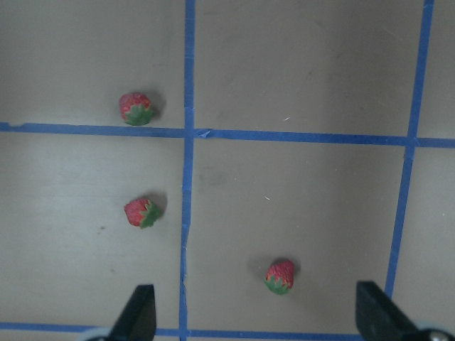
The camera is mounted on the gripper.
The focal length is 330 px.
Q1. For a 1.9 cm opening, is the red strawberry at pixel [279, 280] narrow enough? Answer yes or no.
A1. No

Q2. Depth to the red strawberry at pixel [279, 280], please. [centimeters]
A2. Roughly 35.2 cm

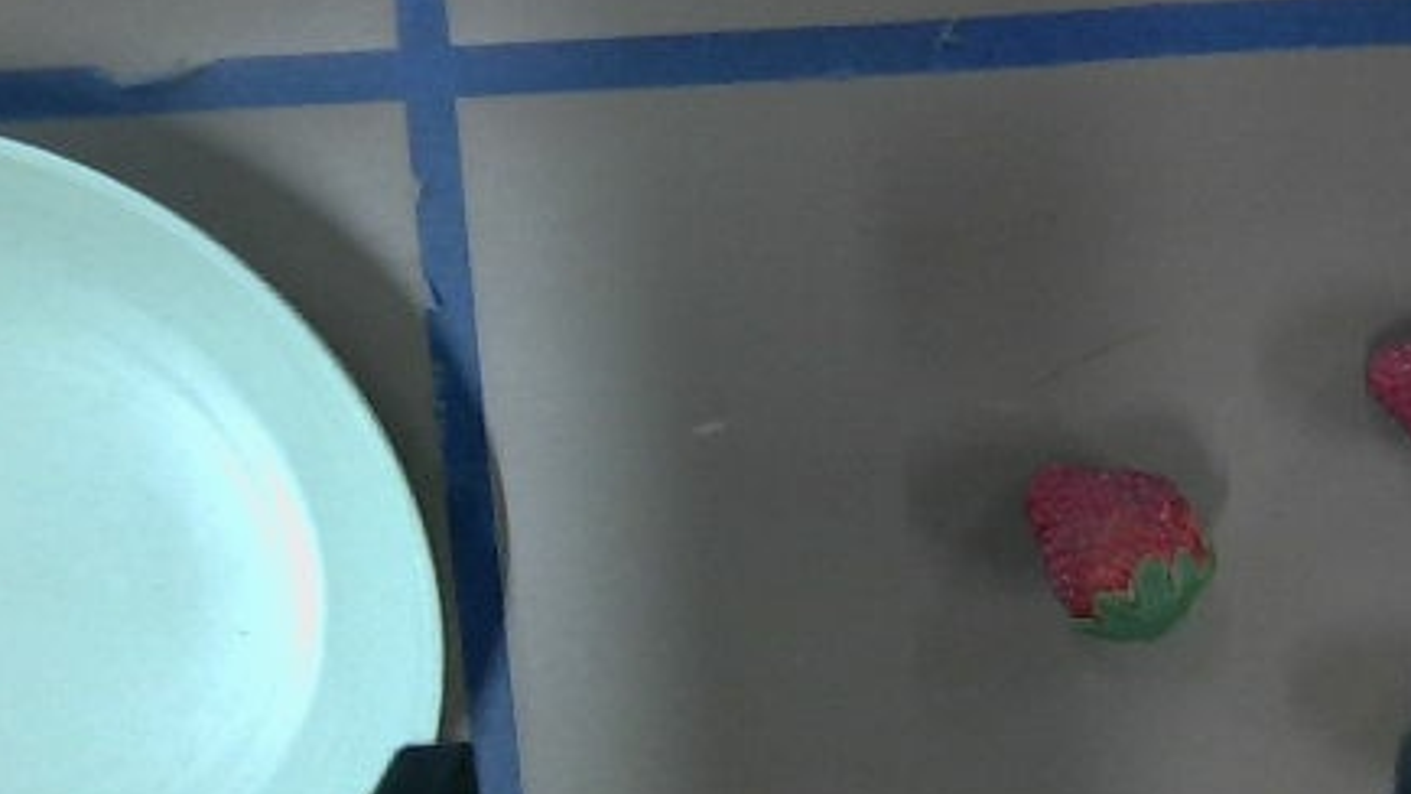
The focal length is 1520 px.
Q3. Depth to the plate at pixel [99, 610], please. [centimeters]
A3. Roughly 31.1 cm

